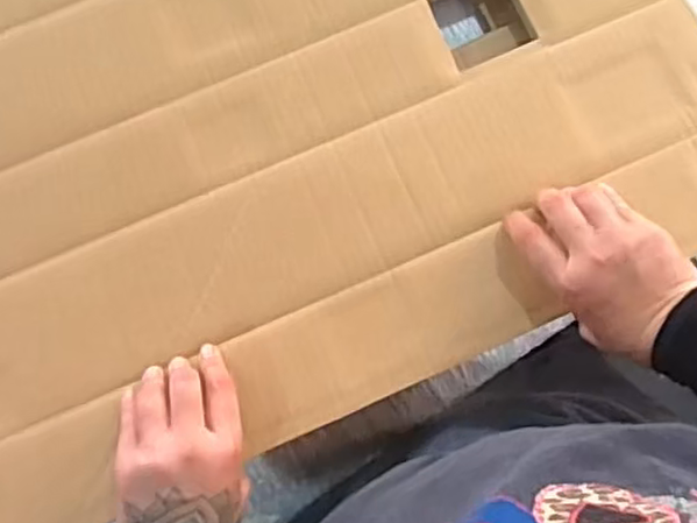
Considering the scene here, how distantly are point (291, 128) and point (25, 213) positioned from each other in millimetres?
212

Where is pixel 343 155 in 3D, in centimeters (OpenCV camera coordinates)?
(-0.4, -8.4, 57.8)

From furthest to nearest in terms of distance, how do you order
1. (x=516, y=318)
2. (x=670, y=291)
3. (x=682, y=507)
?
(x=516, y=318)
(x=670, y=291)
(x=682, y=507)

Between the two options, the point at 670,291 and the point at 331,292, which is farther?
the point at 331,292

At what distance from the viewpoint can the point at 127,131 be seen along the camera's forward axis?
0.591 meters

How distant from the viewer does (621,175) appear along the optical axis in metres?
0.570

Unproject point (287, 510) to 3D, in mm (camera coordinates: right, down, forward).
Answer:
(-48, 193, 647)

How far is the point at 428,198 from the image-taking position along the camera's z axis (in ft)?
1.876

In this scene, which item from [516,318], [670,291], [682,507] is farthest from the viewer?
[516,318]

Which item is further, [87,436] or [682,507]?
[87,436]

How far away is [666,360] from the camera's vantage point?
487 mm

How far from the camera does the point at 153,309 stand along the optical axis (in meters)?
0.577

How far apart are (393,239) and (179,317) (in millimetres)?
168

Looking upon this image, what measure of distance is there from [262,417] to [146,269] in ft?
0.462

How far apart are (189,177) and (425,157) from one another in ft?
0.603

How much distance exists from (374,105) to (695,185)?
0.817 ft

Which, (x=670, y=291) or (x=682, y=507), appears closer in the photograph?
(x=682, y=507)

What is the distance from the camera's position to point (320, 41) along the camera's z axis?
0.582m

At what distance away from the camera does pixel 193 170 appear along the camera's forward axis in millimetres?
589

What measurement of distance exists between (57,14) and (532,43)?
38.1 centimetres

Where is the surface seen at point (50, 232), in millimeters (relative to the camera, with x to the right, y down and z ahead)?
(-227, -26, 587)

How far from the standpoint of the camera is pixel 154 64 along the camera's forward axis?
0.590m

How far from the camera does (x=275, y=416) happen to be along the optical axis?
55.0 cm
